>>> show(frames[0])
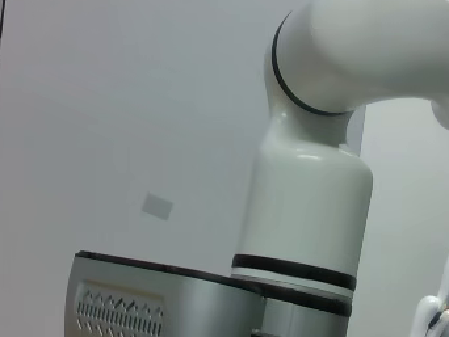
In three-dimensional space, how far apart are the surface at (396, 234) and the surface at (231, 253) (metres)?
around 1.85 meters
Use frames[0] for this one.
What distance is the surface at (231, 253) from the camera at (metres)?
around 0.84 meters
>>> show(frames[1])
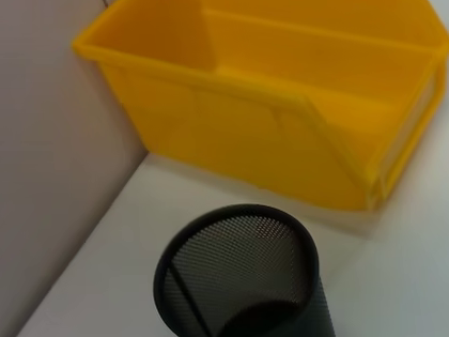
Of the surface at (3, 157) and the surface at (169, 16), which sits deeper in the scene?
the surface at (169, 16)
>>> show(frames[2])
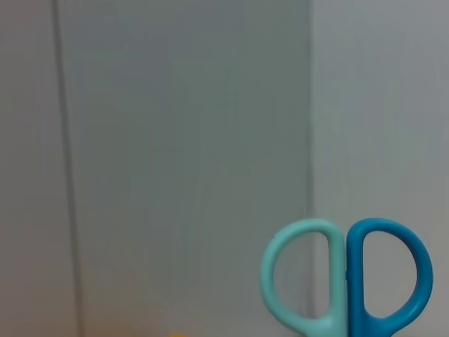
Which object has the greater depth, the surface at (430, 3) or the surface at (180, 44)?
the surface at (430, 3)
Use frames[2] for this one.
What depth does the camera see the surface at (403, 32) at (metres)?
around 0.67 meters
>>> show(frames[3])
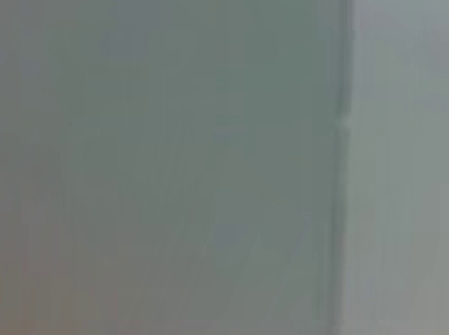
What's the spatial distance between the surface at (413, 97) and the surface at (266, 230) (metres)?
around 0.17 meters
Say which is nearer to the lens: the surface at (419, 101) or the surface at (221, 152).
the surface at (221, 152)
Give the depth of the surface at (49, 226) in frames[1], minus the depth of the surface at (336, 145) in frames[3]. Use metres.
-0.32 meters
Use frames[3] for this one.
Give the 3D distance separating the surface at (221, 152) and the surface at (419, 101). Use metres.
around 0.20 meters
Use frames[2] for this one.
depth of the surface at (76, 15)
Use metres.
around 0.40 meters
